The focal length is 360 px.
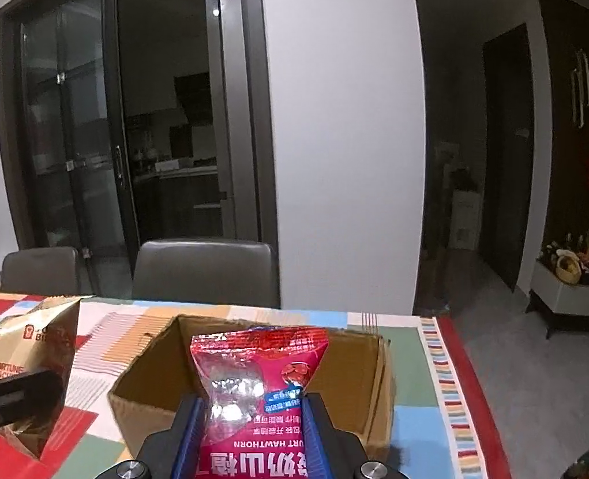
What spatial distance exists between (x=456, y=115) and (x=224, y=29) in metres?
2.712

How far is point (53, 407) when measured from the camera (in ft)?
0.361

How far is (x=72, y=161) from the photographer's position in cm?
159.6

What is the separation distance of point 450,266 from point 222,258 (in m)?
2.638

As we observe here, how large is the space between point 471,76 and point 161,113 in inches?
129.51

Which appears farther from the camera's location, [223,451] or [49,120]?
[49,120]

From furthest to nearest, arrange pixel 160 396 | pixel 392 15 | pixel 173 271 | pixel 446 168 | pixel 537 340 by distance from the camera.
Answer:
pixel 446 168
pixel 537 340
pixel 392 15
pixel 173 271
pixel 160 396

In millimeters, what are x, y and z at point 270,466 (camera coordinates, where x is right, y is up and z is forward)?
(-6, -71, 96)

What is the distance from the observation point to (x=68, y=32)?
1378 mm

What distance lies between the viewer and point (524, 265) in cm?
230.9

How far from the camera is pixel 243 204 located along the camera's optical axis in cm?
164.7

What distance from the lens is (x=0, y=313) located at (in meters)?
0.711

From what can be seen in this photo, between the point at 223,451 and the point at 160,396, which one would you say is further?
the point at 160,396

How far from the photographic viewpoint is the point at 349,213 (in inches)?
55.74

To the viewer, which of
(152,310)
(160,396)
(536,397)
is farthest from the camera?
(536,397)

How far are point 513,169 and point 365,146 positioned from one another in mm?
2000

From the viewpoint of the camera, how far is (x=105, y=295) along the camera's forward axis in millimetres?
1838

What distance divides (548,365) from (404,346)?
1658mm

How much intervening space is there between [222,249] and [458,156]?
3.307m

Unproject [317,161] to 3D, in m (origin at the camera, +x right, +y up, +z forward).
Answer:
(0.093, 0.304, 1.372)

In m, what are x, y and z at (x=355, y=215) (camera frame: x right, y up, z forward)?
(0.244, 0.100, 1.415)

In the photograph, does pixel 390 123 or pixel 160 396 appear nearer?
pixel 160 396

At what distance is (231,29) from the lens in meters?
1.403
